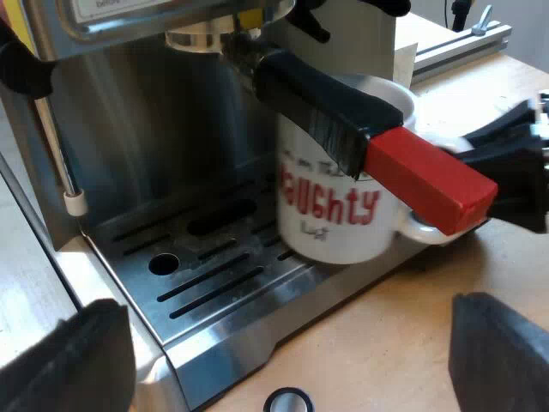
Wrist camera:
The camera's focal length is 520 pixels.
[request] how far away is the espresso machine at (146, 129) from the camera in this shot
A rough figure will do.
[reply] 34 cm.
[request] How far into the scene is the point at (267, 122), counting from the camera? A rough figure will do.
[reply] 40 cm.
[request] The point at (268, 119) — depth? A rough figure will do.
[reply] 40 cm.
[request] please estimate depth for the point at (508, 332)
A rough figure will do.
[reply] 9 cm.
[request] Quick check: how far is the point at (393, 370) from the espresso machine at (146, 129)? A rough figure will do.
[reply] 22 cm.
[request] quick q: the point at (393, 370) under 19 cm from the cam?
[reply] Nope.
